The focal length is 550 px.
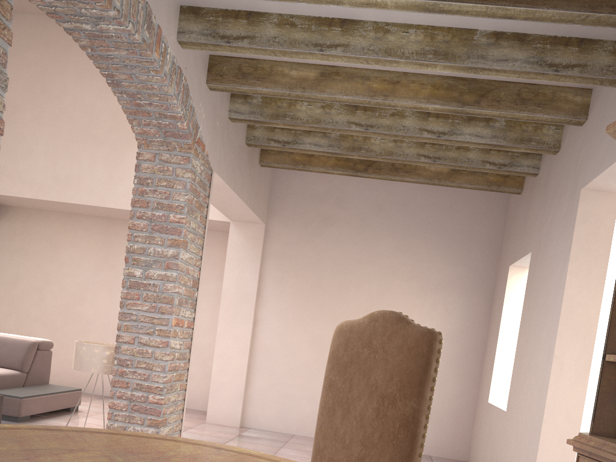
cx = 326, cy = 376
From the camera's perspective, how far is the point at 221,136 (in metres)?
4.16

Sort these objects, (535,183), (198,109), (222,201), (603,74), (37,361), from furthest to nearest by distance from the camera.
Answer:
(37,361) → (222,201) → (535,183) → (198,109) → (603,74)

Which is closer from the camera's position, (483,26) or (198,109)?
(483,26)

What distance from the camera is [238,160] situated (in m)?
4.66

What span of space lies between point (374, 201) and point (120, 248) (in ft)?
10.8

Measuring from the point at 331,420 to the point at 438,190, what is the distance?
4417 millimetres

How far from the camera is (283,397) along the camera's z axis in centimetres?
606

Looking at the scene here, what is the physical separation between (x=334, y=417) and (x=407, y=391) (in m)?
0.35

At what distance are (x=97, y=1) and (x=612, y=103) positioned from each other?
2.71m

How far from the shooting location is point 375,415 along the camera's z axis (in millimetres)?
1937

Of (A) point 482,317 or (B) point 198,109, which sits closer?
(B) point 198,109

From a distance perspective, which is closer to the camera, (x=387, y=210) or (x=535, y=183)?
(x=535, y=183)

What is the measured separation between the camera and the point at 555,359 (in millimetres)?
3479

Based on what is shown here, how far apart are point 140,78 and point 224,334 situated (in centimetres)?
313

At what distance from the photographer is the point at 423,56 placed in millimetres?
3044

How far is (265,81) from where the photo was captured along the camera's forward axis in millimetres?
3668

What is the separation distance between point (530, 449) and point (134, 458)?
3.00m

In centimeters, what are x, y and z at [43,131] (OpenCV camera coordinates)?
(-321, -278, 618)

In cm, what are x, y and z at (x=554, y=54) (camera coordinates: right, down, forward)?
(125, -176, 297)

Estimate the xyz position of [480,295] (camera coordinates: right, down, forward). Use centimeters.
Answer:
(164, -86, 579)

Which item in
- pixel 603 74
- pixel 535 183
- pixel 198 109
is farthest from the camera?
pixel 535 183

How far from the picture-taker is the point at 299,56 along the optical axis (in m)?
3.18

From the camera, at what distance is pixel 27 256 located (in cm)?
700
